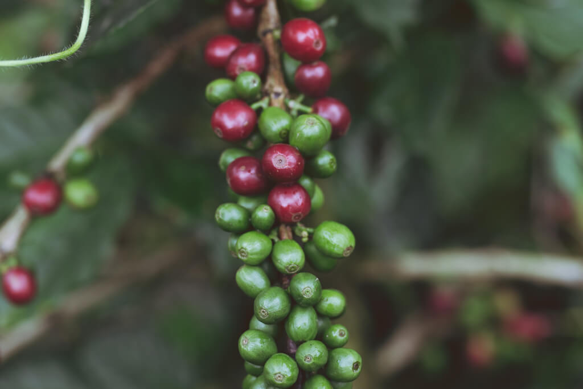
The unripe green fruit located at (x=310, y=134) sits 20.8 centimeters from the camera.
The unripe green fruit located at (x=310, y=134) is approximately 1.2 centimeters in width.
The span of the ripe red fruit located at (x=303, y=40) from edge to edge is 1.3 centimeters.
